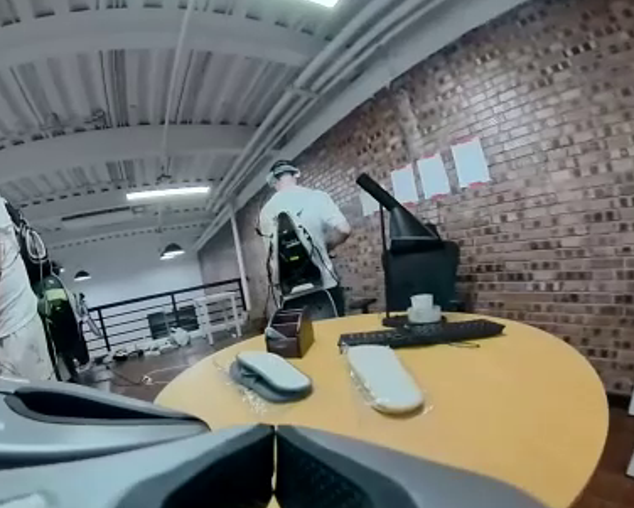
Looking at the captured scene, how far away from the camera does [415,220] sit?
812mm

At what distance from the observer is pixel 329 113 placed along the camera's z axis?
2.636 meters

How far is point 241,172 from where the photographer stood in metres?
3.749

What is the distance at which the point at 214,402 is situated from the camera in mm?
426

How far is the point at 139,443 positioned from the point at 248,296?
5.059 metres

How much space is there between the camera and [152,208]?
432.7 centimetres

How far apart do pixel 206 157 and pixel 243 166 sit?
68.1 centimetres

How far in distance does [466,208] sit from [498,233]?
0.903ft

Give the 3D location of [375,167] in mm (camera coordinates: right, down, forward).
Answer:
(525, -772, 2293)

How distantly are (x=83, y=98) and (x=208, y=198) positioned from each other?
3040 mm

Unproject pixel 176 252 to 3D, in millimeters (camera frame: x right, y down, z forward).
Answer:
(-2711, -102, 4495)

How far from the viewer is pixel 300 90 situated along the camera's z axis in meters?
2.226

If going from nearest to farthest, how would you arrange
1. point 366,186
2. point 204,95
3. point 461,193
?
point 366,186 < point 461,193 < point 204,95

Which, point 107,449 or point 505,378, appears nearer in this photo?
point 107,449

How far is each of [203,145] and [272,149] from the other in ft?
3.066

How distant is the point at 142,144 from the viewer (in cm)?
247.1

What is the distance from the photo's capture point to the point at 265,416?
370 millimetres

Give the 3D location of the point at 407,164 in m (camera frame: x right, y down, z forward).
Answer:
(0.727, -0.724, 2.035)

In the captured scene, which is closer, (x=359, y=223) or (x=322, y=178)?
(x=359, y=223)

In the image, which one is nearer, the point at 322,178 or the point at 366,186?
the point at 366,186

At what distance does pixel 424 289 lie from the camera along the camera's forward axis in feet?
5.243

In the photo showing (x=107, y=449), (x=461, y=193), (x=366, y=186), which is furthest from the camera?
(x=461, y=193)

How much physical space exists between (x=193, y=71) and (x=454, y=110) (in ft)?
7.306
